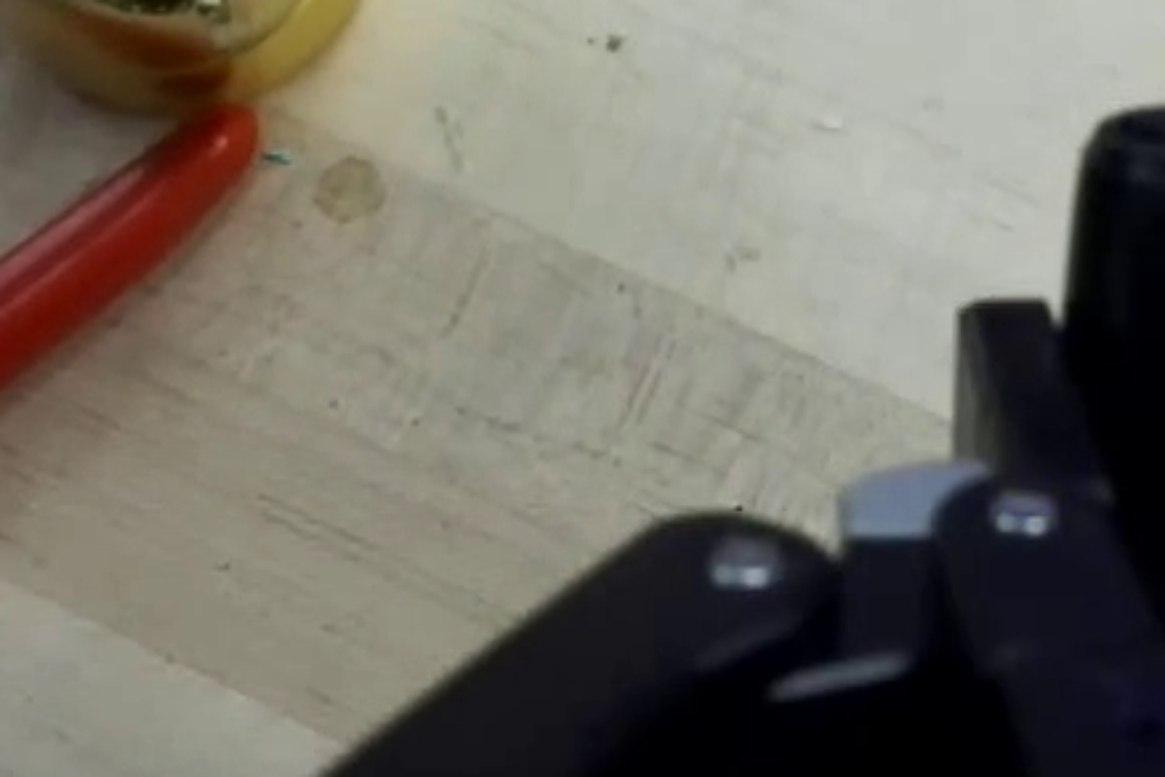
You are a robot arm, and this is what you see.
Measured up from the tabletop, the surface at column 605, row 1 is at 0 mm.
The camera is 340 mm above the tabletop.
